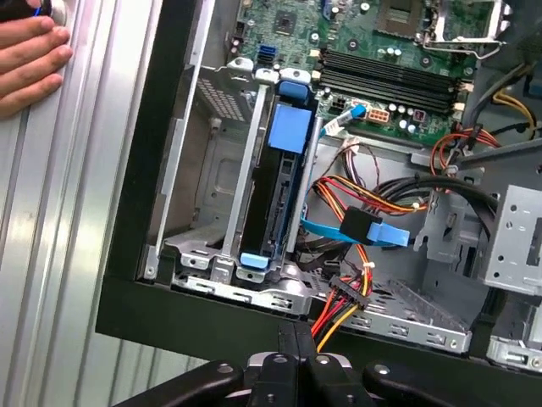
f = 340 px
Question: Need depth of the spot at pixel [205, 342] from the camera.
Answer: Roughly 19.2 cm.

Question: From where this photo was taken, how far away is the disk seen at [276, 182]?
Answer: Roughly 20.7 cm.

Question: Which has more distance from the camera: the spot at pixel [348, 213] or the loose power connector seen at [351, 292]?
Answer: The loose power connector seen at [351, 292].

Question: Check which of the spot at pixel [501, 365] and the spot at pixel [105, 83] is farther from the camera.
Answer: The spot at pixel [105, 83].

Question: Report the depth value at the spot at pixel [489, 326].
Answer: Roughly 19.0 cm.

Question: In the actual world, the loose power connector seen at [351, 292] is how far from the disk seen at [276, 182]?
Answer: Roughly 7.8 cm.

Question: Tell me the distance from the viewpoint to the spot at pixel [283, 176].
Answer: Roughly 20.7 cm.

